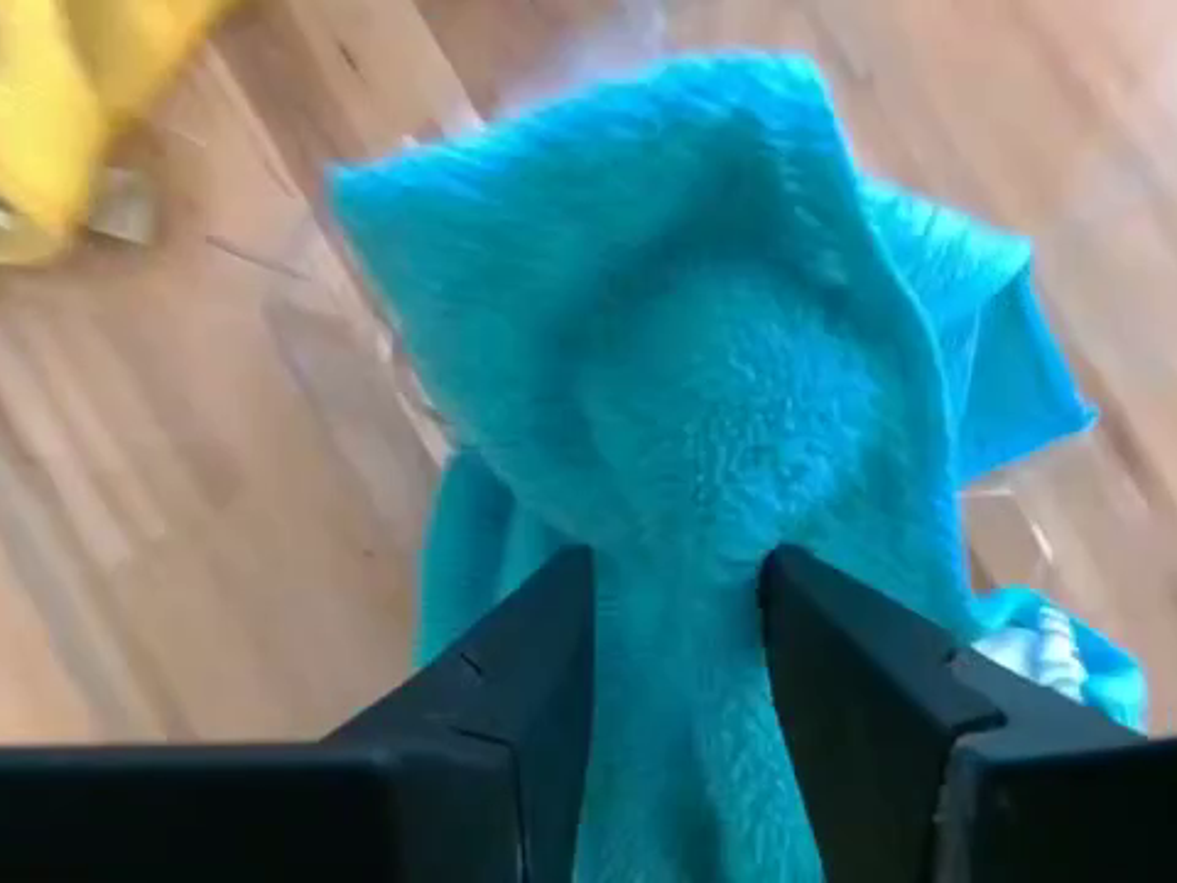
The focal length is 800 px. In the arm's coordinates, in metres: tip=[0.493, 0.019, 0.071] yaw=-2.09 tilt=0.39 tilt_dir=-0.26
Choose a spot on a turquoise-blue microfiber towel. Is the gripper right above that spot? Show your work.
Turquoise-blue microfiber towel: pixel (673, 442)
Where the gripper would land: (687, 579)
Offset right in the picture ≈ -0.002 m
Offset up in the picture ≈ 0.020 m
Picture right, in the arm's axes = (cos(yaw), sin(yaw)) = (cos(-2.09), sin(-2.09)) = (-0.496, -0.868)
Picture up, in the arm's axes = (-sin(yaw), cos(yaw)) = (0.868, -0.496)
Move = offset right × picture right + offset up × picture up = -0.002 × (-0.496, -0.868) + 0.020 × (0.868, -0.496) = (0.018, -0.008) m
New position = tip + move = (0.493, 0.019) + (0.018, -0.008) = (0.511, 0.011) m
Length of the move = √(0.018² + (-0.008)²) = 0.01970 m
Lined up (within 0.02 m)? 0.01970 < 0.02, so yes
